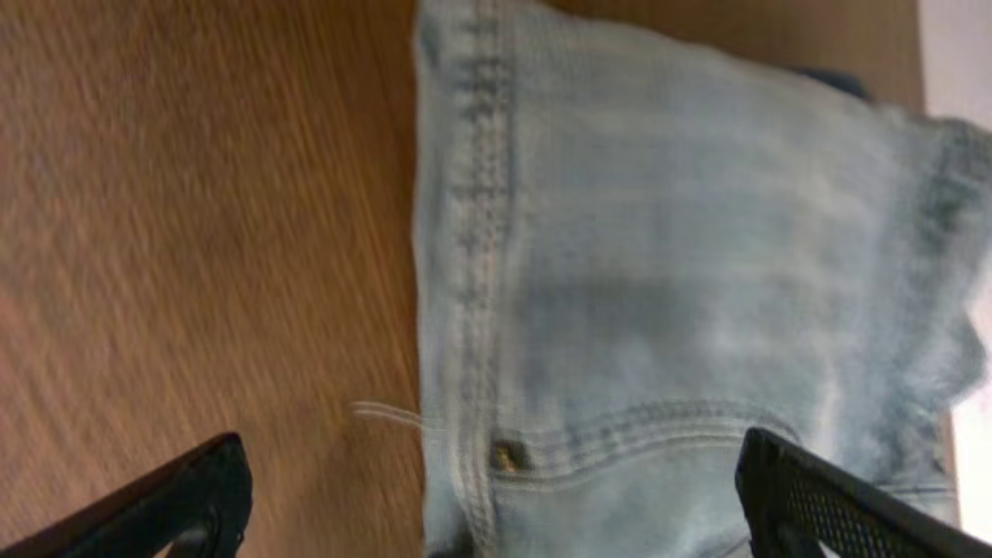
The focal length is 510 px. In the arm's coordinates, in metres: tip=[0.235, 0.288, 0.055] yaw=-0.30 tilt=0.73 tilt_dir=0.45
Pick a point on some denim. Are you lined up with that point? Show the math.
Denim: pixel (701, 234)
Spot straight below the gripper: (369, 392)
Offset right in the image ≈ 0.072 m
Offset up in the image ≈ 0.048 m
Image right, in the arm's axes = (cos(yaw), sin(yaw)) = (cos(-0.30), sin(-0.30)) = (0.955, -0.296)
Image up, in the arm's axes = (-sin(yaw), cos(yaw)) = (0.296, 0.955)
Move = offset right × image right + offset up × image up = 0.072 × (0.955, -0.296) + 0.048 × (0.296, 0.955) = (0.083, 0.025) m
New position = tip + move = (0.235, 0.288) + (0.083, 0.025) = (0.318, 0.313) m
Length of the move = √(0.083² + 0.025²) = 0.087 m
Lined up (within 0.02 m)? 0.087 ≥ 0.02, so no
